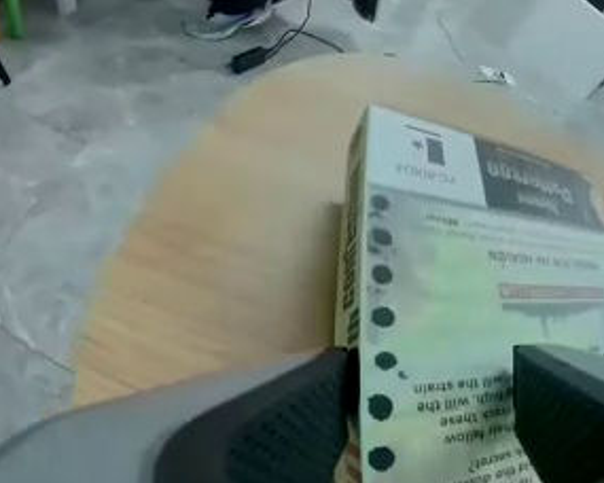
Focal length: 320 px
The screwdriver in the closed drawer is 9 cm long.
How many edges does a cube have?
A cube has twelve edges.
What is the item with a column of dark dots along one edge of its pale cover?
It is a book, seen upside down.
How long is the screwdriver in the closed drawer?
9 cm
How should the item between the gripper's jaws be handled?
Hold it firmly across its cover and spine side so it stays closed, without squeezing hard enough to crease it.
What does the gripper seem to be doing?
It seems to be gripping or about to grip an object on a wooden surface.
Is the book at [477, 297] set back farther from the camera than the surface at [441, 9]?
No
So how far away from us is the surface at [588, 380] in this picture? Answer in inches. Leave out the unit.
2.0
